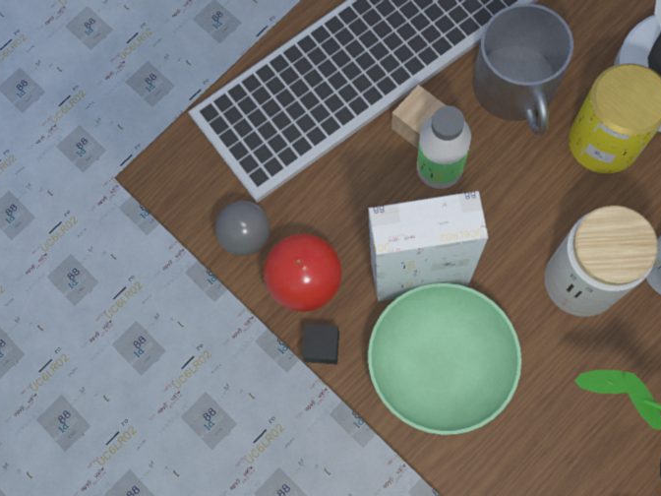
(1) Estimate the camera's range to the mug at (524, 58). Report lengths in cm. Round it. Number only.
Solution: 96
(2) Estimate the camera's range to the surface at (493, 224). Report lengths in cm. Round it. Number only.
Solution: 91
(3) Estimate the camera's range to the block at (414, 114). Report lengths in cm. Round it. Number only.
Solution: 90
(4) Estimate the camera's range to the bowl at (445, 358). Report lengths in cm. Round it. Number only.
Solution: 87
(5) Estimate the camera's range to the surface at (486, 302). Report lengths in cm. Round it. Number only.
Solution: 84
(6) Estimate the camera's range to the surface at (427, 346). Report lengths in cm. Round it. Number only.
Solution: 88
